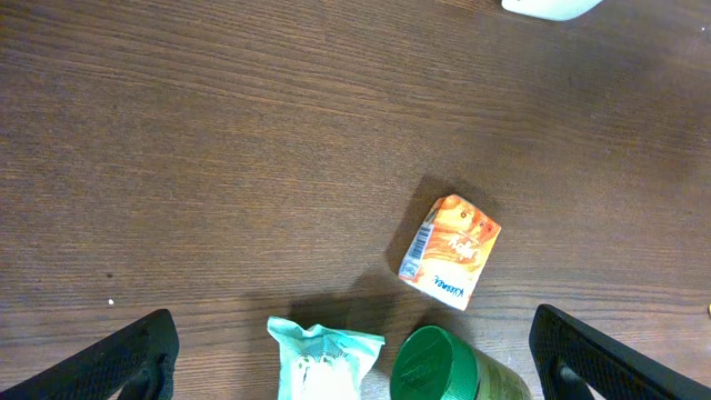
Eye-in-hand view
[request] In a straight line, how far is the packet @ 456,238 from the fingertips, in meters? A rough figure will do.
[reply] 0.19 meters
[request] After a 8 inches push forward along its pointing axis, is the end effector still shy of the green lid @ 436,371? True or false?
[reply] False
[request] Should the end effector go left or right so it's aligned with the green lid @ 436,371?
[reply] Right
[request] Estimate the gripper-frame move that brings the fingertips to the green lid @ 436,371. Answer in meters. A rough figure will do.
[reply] Right: 0.05 meters, down: 0.14 meters, forward: 0.10 meters
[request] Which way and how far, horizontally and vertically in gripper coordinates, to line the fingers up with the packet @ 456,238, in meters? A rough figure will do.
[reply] Right: 0.08 meters, down: 0.07 meters
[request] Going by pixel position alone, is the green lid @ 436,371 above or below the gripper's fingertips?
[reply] Below
